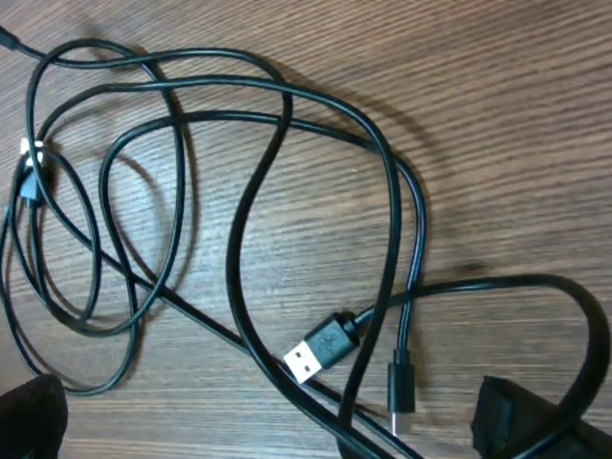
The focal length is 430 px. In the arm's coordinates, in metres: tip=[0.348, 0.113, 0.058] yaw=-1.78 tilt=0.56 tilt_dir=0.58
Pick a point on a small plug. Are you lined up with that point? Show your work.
Small plug: at (402, 368)
Spot straight below the gripper: (351, 329)
Error right in the image ≈ 0.018 m
Error up in the image ≈ -0.012 m
Image right, in the arm's axes = (cos(yaw), sin(yaw)) = (cos(-1.78), sin(-1.78)) = (-0.208, -0.978)
Image up, in the arm's axes = (-sin(yaw), cos(yaw)) = (0.978, -0.208)
Move = error right × image right + error up × image up = 0.018 × (-0.208, -0.978) + (-0.012) × (0.978, -0.208) = (-0.015, -0.015) m
Target = tip + move = (0.348, 0.113) + (-0.015, -0.015) = (0.333, 0.098) m
Length of the move = √((-0.015)² + (-0.015)²) = 0.021 m
Lined up (within 0.02 m)? 0.021 ≥ 0.02, so no
